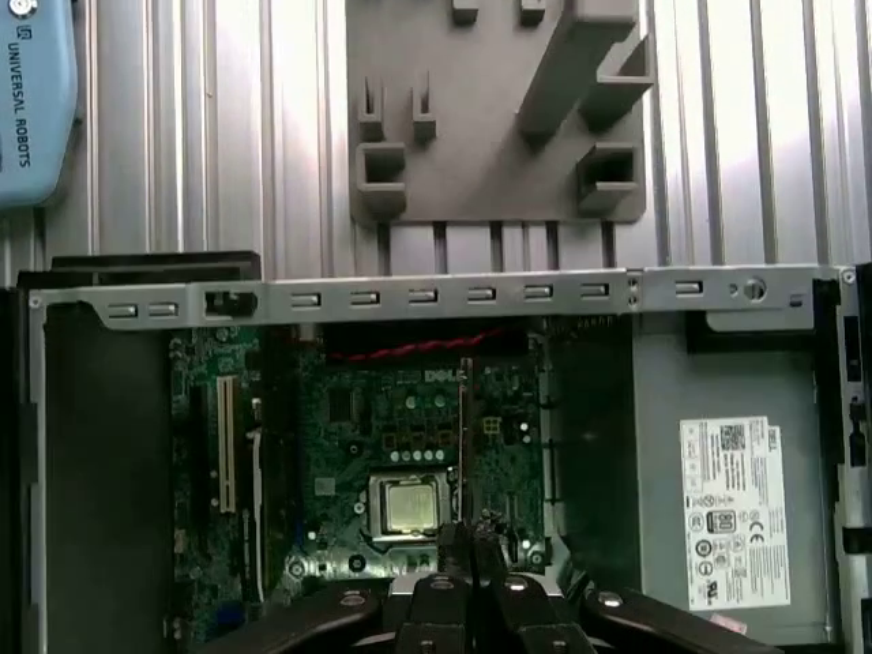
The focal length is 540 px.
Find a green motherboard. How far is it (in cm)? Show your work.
Position in the image: (364, 489)
Edges: (175, 490), (542, 486)
Size in pixels = sqrt((542 - 175)^2 + (490 - 486)^2) = 367 px
Real size ≈ 24.3 cm
Depth = focal length * real size / size in pixels = 540 * 24.3 / 367 = 35.8 cm
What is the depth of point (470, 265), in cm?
38.0
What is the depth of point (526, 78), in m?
0.378
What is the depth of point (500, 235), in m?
0.382
